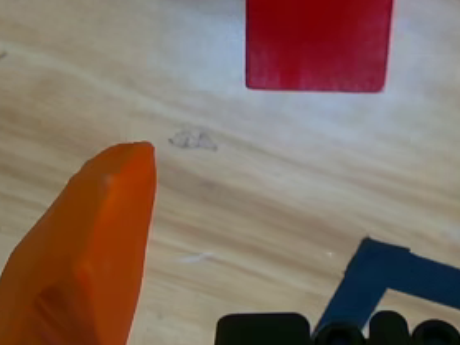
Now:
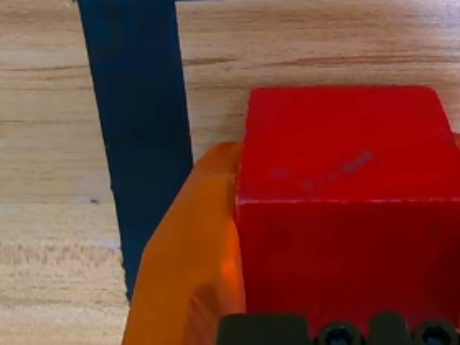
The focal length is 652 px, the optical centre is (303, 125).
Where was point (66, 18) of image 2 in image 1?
[334, 278]
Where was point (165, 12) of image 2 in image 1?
[380, 290]
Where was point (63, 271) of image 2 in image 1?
out of view
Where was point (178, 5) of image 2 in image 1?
[388, 290]
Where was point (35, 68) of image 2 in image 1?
[304, 291]
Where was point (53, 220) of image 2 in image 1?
out of view
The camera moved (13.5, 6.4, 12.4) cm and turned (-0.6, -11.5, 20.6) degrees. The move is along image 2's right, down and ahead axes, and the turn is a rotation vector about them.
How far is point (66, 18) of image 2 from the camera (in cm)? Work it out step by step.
In image 1: (334, 278)
Lens distortion: small
Corrected for the turn = (334, 278) rotated by (0.6, 11.5, -20.6) degrees = (519, 231)
Parallax in x = 519 − 66 = 453 px
Pixels from centre = 519 − 303 = 216 px
Depth = (focal length × move right − pixels from centre × move ahead) / parallax = (652 × 13.5 − 216 × 12.4) / 453 = (8802 − 2678.4) / 453 = 6123.6 / 453 = 13.5 cm
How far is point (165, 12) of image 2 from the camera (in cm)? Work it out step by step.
In image 1: (380, 290)
Lens distortion: small
Corrected for the turn = (380, 290) rotated by (0.6, 11.5, -20.6) degrees = (571, 228)
Parallax in x = 571 − 165 = 406 px
Pixels from centre = 571 − 303 = 268 px
Depth = (focal length × move right − pixels from centre × move ahead) / parallax = (652 × 13.5 − 268 × 12.4) / 406 = (8802 − 3323.2) / 406 = 5478.8 / 406 = 13.5 cm
